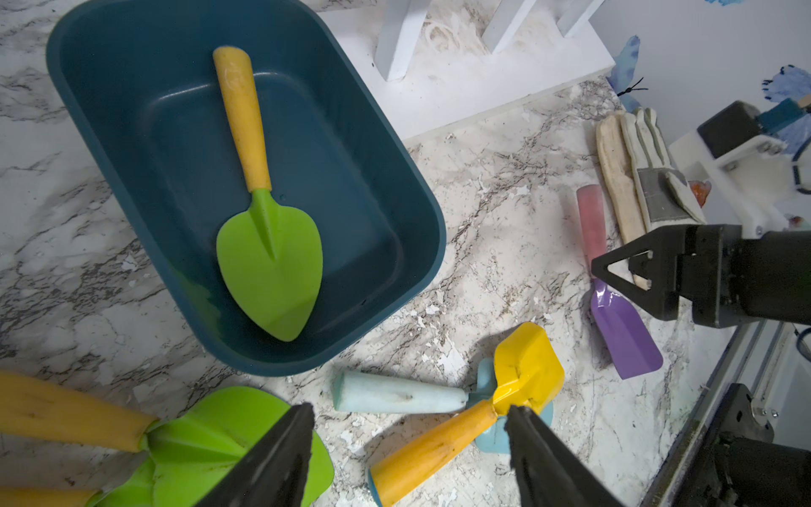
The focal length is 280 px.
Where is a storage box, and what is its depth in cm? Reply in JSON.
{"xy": [386, 184], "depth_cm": 24.0}
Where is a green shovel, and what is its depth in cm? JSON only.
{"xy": [270, 263], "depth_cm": 21.6}
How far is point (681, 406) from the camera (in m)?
0.338
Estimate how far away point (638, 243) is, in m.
0.221
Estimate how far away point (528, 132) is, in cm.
37.0
